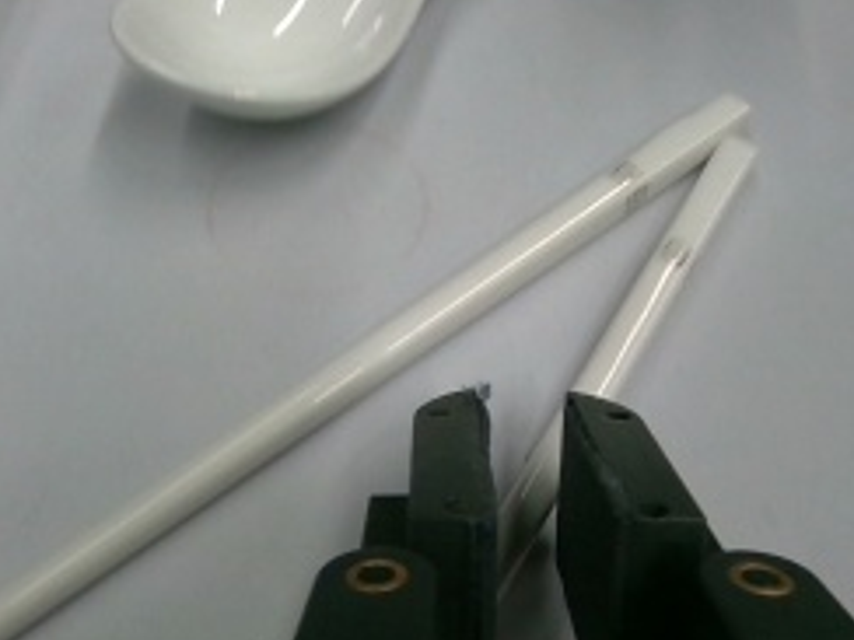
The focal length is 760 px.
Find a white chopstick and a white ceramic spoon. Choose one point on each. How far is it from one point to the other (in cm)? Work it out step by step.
White chopstick: pixel (638, 316), depth ~ 12.9 cm
White ceramic spoon: pixel (267, 50), depth ~ 14.0 cm
Gap in the image plane ~ 8.3 cm
Depth gap = 14.0 - 12.9 = 1.1 cm
Total distance = sqrt(gap in the image plane**2 + depth gap**2) = sqrt(8.3**2 + 1.1**2) = 8.4 cm
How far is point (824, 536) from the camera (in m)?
0.114
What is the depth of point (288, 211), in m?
0.137
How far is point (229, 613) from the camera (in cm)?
10.7
